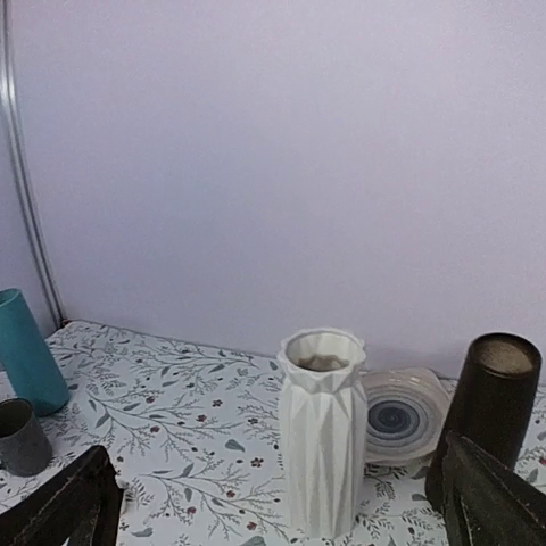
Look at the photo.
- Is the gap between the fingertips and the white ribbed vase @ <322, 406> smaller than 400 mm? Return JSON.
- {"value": true}
